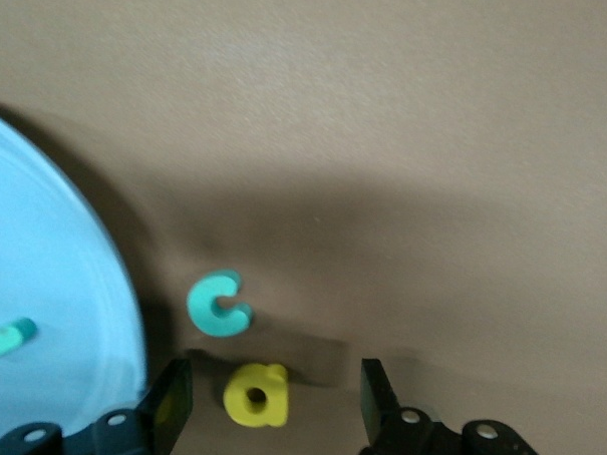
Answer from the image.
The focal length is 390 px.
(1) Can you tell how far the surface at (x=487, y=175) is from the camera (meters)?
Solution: 0.147 meters
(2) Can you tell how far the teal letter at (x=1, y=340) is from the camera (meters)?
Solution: 0.145 meters
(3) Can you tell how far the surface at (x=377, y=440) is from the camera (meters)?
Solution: 0.097 meters
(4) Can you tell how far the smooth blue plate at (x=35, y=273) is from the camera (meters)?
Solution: 0.146 meters
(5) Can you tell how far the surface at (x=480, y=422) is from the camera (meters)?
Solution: 0.106 meters
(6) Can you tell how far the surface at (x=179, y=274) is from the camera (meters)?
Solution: 0.152 meters
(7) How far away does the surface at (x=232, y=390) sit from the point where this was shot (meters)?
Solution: 0.156 meters
